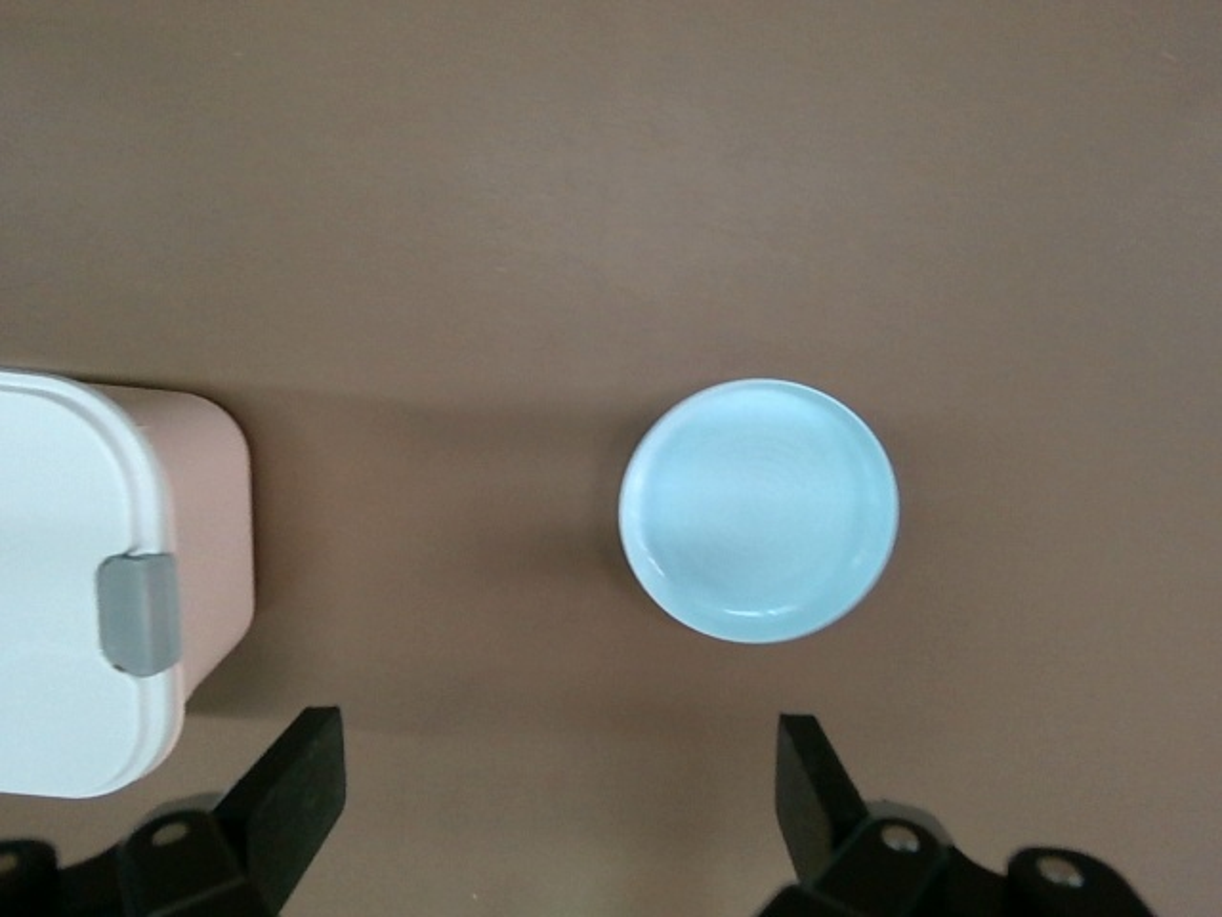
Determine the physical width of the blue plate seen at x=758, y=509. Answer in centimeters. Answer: I'd put it at 18.6 cm.
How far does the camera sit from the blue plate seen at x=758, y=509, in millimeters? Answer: It's roughly 510 mm from the lens.
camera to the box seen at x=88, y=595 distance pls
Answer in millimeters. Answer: It's 377 mm away.
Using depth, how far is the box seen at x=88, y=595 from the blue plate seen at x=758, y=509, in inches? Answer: I'd say 15.6 in.
